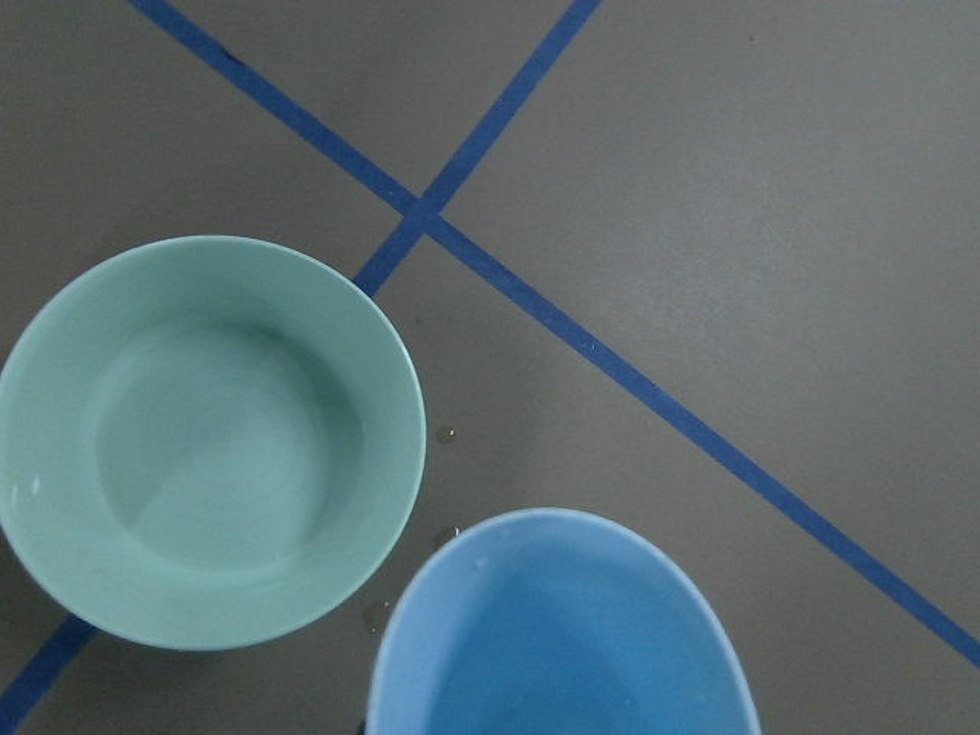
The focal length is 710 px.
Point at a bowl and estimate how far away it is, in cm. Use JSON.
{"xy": [212, 421], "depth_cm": 24.1}
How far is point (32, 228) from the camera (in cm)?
24.0
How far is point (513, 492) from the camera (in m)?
0.27
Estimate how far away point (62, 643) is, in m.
0.22
